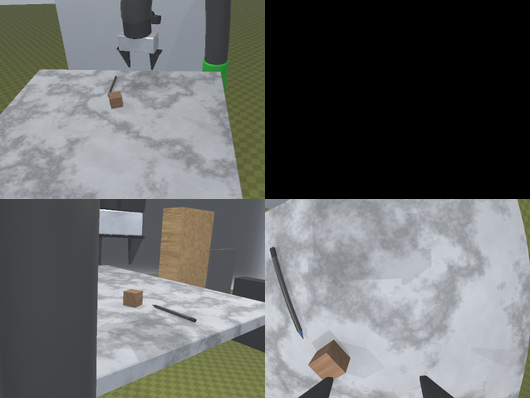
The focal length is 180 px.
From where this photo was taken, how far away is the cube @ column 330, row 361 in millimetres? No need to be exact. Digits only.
191
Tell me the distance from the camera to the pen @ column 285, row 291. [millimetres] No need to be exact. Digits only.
196
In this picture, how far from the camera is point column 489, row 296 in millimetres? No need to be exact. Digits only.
225
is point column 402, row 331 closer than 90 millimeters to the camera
nope
